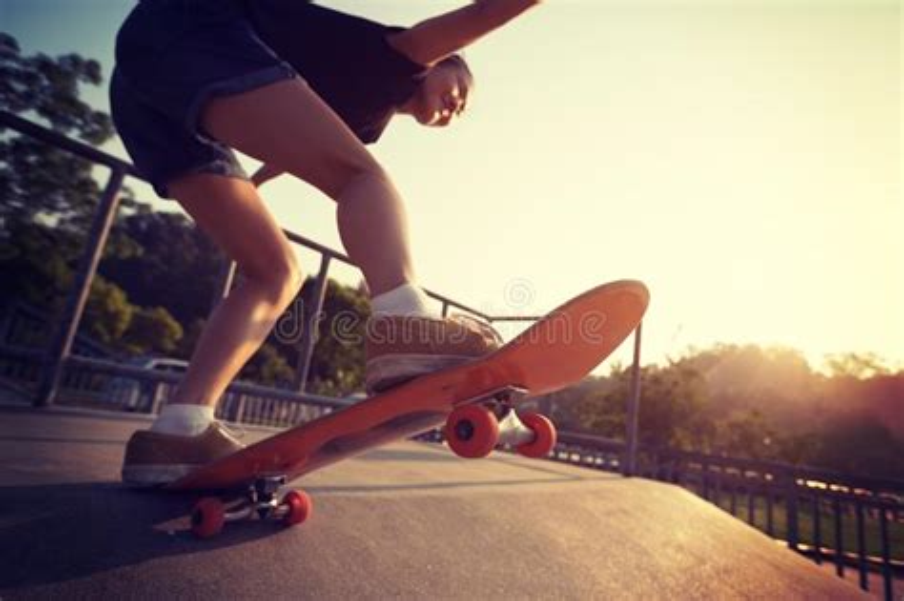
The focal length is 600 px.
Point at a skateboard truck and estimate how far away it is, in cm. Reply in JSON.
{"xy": [252, 506], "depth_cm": 96.3}
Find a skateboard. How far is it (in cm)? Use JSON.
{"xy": [428, 407], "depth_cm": 92.2}
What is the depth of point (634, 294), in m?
0.928
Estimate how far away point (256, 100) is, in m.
0.901
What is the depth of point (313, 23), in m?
1.036
